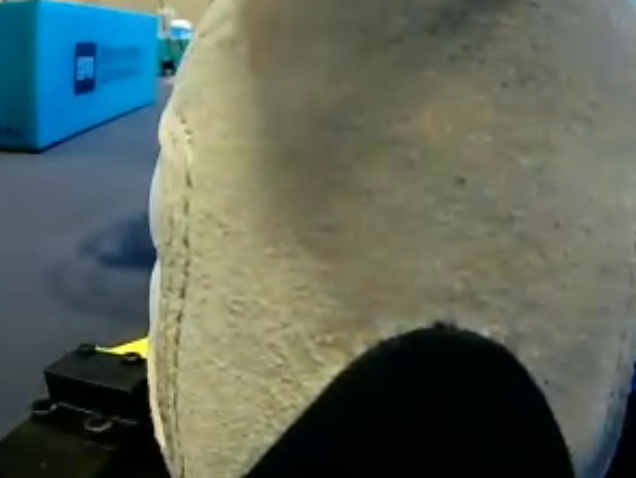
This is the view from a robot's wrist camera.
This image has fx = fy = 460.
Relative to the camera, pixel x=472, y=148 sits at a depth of 50 millimeters.
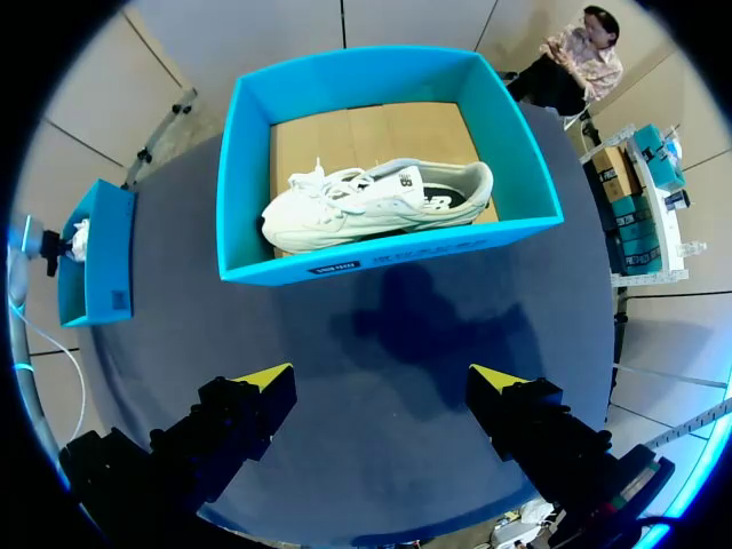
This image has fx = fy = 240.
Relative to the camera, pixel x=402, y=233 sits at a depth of 283 millimeters.
